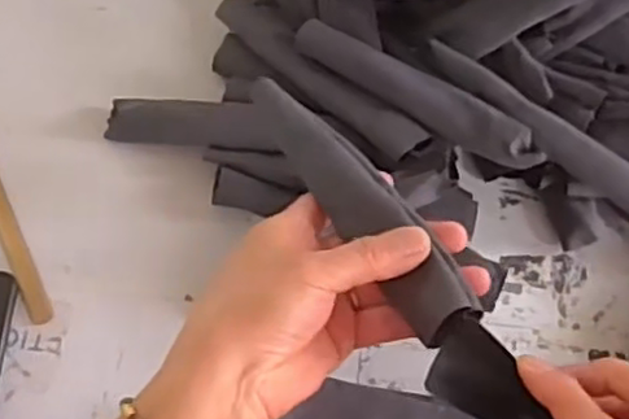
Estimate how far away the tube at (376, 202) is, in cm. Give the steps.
Edge pixels: (263, 80), (449, 321)
True span ≈ 15.5 cm
Apparent span = √((449 − 263)² + (321 − 80)²) = 304 px
Focal length ≈ 820 px
Distance = focal length × true span / apparent span = 820 × 15.5 / 304 = 41.8 cm
